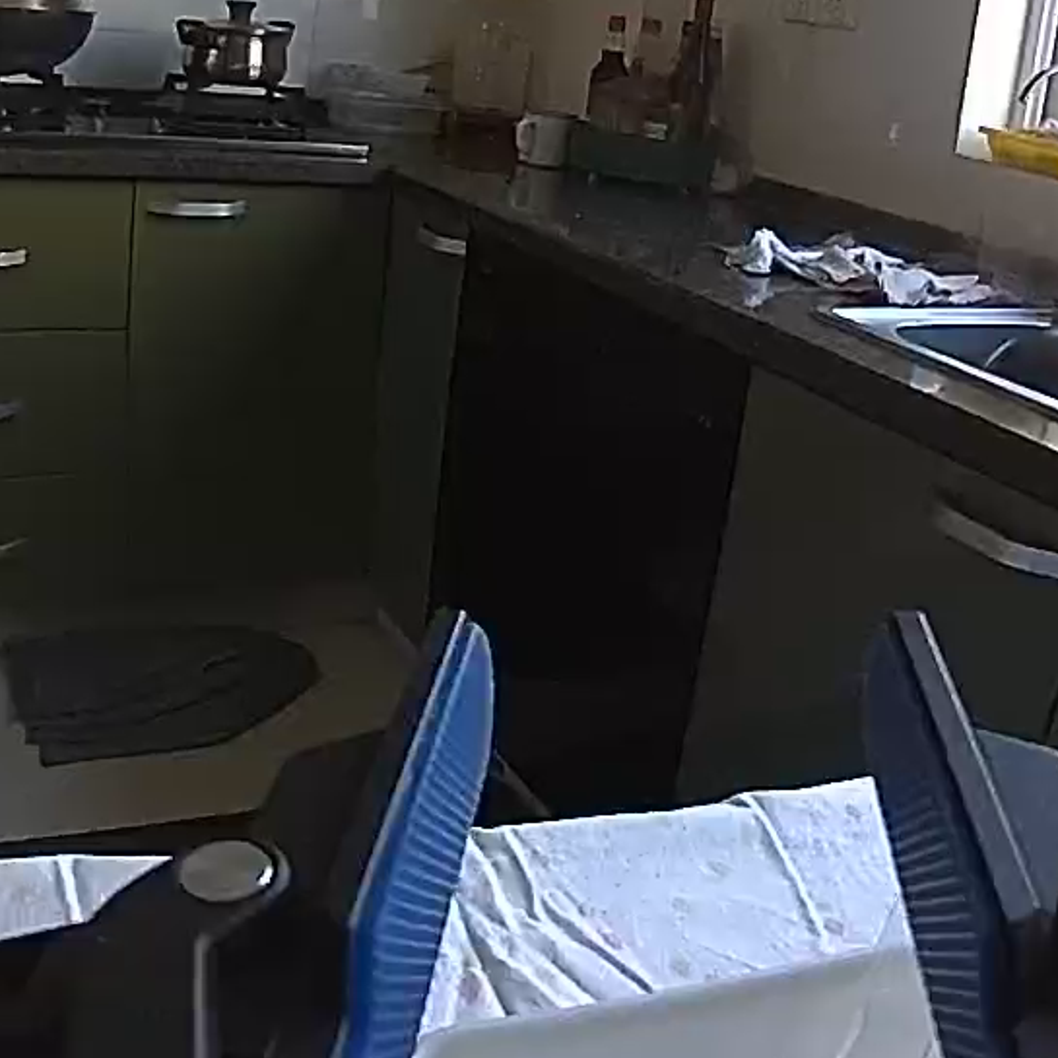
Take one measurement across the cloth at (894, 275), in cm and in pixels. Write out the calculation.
Physical size ≈ 30.0 cm
Edges: (745, 243), (999, 298)
Size in the image = √((999 - 745)² + (298 - 243)²) = 260 px
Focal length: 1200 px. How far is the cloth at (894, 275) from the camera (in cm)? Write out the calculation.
Depth = focal length × physical size / size in the image = 1200 × 30.0 / 260 = 138.5 cm
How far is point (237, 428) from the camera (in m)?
1.784
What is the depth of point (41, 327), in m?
1.552
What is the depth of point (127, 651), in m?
1.748
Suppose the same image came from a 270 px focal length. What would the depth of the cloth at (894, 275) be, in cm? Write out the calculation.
Depth = focal length × physical size / size in the image = 270 × 30.0 / 260 = 31.2 cm
